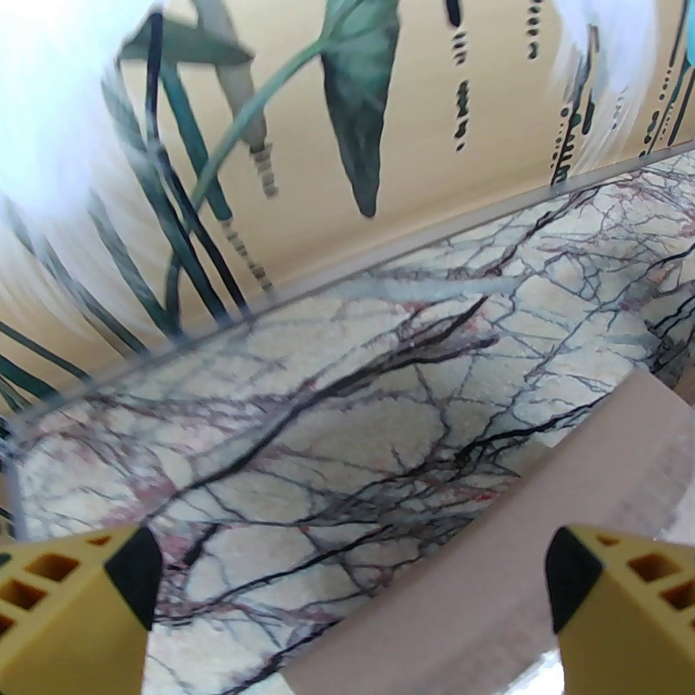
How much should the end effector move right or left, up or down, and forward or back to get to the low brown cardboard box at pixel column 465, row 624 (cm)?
right: 5.1, down: 8.9, forward: 1.6
